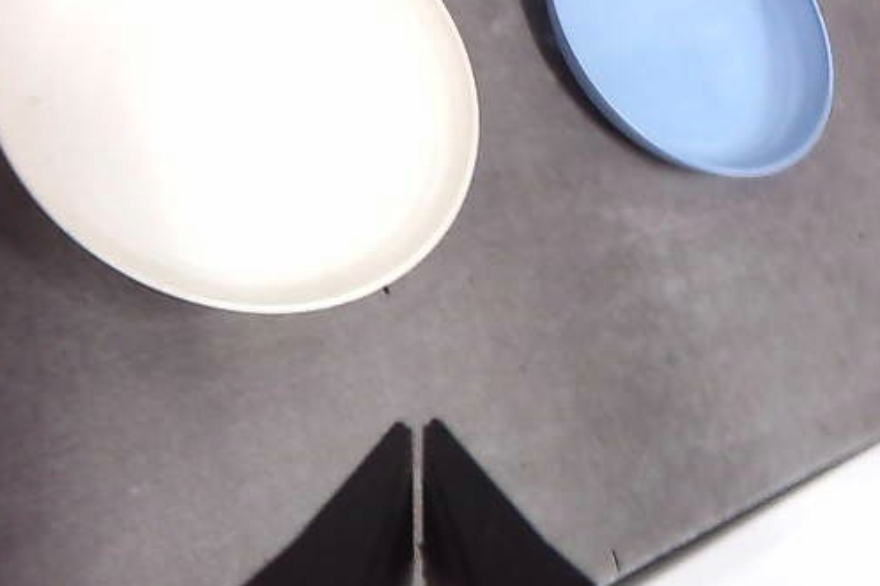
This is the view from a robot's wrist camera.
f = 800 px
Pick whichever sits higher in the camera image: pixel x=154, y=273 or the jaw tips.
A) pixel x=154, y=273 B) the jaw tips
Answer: A
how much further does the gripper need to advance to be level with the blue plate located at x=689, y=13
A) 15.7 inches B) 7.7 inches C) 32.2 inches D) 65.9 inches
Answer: A
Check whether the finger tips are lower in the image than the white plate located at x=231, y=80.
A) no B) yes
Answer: B
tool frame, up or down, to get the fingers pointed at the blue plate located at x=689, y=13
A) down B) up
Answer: B
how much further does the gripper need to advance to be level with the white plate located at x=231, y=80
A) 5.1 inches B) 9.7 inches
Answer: B
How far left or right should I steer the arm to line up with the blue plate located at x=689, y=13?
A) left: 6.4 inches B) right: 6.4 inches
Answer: B
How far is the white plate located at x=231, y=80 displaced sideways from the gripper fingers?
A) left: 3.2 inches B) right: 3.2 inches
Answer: A
